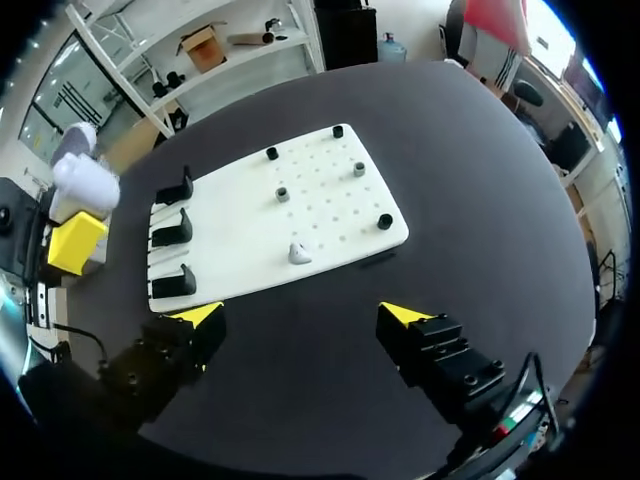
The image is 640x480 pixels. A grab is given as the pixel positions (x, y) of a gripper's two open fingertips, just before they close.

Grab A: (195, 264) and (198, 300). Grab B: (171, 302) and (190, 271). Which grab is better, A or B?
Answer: A

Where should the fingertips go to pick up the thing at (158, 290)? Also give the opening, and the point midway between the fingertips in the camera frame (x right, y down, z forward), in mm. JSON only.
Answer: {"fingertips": [[179, 268], [182, 307]], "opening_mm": 43, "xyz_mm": [-134, 58, 190]}

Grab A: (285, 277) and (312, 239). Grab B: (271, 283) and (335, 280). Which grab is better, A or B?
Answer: A

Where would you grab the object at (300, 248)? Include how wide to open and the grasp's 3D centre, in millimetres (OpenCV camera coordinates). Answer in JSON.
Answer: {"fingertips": [[285, 275], [319, 247]], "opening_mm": 37, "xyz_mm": [-4, 24, 177]}

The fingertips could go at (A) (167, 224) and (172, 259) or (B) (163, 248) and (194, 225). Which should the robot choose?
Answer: A

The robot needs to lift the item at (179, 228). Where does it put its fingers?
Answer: [[177, 222], [178, 253]]

